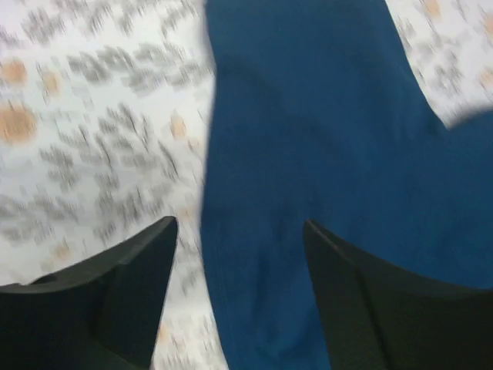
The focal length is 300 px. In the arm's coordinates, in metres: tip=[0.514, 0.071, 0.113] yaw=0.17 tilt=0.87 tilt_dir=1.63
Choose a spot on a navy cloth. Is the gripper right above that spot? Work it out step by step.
Navy cloth: at (324, 154)
Spot straight below the gripper: (224, 208)
Offset right in the image ~ 0.080 m
Offset up in the image ~ 0.043 m
Image right, in the arm's axes = (cos(yaw), sin(yaw)) = (cos(0.17), sin(0.17)) = (0.986, 0.169)
Image up, in the arm's axes = (-sin(yaw), cos(yaw)) = (-0.169, 0.986)
Move = offset right * image right + offset up * image up = 0.080 * (0.986, 0.169) + 0.043 * (-0.169, 0.986) = (0.072, 0.056) m
Target = tip + move = (0.514, 0.071) + (0.072, 0.056) = (0.586, 0.127) m
Length of the move = sqrt(0.072**2 + 0.056**2) = 0.091 m
Lined up (within 0.02 m)? 0.091 >= 0.02, so no
